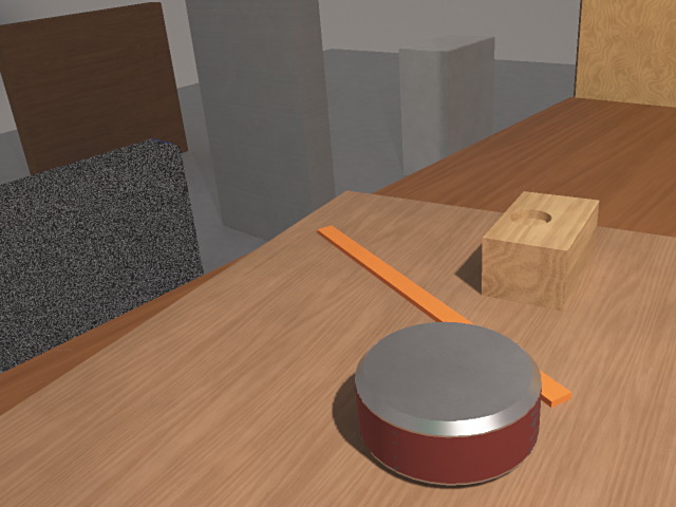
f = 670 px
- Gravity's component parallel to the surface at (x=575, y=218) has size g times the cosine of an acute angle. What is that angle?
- Around 90 deg.
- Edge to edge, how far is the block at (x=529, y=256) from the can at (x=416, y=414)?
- Around 84 mm.
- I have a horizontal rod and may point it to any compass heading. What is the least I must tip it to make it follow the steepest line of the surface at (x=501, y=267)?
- Around 90 deg.
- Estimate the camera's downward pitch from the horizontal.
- Around 26 deg.
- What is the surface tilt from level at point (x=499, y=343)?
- Around 0 deg.
